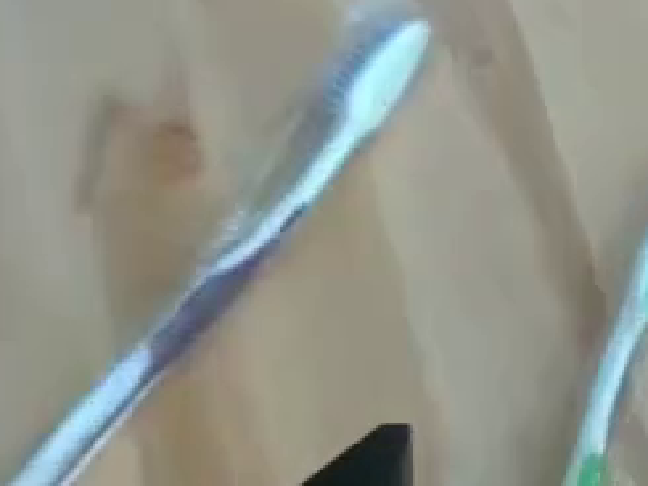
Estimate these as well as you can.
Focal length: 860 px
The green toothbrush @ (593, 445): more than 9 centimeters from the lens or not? Yes.
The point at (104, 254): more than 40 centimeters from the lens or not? No.
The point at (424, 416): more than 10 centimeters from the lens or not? Yes.
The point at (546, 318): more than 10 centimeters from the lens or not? Yes.
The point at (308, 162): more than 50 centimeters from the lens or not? No.
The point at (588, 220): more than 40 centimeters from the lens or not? No.
